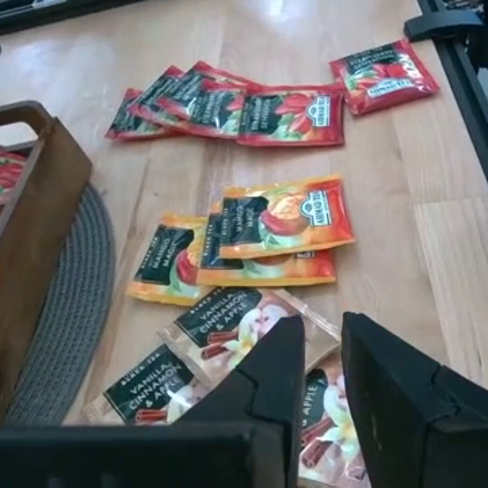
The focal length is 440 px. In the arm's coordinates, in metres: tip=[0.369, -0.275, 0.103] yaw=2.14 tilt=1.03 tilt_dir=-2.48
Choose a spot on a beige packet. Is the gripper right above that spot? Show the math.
Beige packet: pixel (323, 415)
Where the gripper would land: (336, 430)
Error right in the picture ≈ -0.005 m
Error up in the picture ≈ 0.007 m
Picture right, in the arm's axes = (cos(yaw), sin(yaw)) = (cos(2.14), sin(2.14)) = (-0.539, 0.842)
Picture up, in the arm's axes = (-sin(yaw), cos(yaw)) = (-0.842, -0.539)
Move = error right · picture right + error up · picture up = -0.005 · (-0.539, 0.842) + 0.007 · (-0.842, -0.539) = (-0.003, -0.008) m
Goal = tip + move = (0.369, -0.275) + (-0.003, -0.008) = (0.366, -0.283) m
Length of the move = √((-0.003)² + (-0.008)²) = 0.009 m
Lined up (within 0.02 m)? 0.009 < 0.02, so yes
